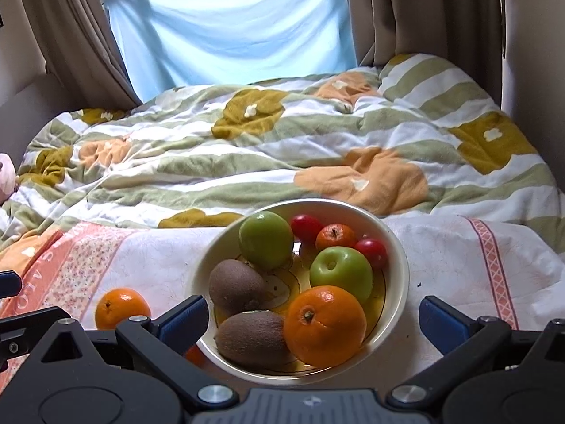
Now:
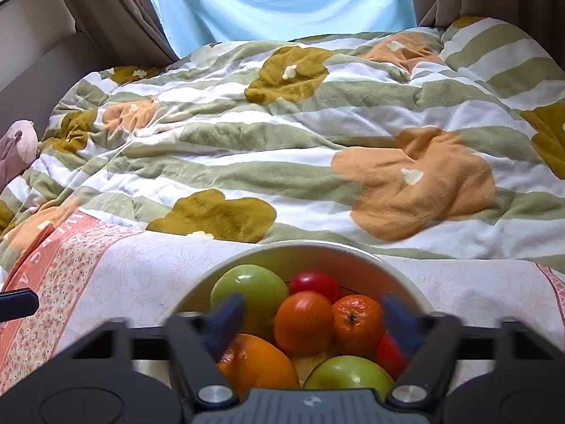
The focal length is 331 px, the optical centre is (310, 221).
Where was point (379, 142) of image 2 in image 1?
[331, 162]
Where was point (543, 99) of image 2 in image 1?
[467, 116]
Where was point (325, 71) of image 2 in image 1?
[282, 108]
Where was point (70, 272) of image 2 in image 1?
[90, 260]
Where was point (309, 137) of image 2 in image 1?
[272, 163]
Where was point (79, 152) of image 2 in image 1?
[57, 186]
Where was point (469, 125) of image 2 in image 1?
[403, 142]
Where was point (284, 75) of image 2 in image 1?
[246, 114]
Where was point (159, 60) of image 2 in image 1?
[124, 104]
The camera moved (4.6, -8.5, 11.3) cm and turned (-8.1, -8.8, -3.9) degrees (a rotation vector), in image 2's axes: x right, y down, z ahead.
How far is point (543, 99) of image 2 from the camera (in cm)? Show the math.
Same point in image 1: (467, 116)
Lens distortion: too large to triangulate
Depth by eye ~ 57.6 cm
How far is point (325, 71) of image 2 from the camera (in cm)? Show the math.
Same point in image 1: (282, 108)
Lens distortion: too large to triangulate
Depth by eye ~ 73.3 cm
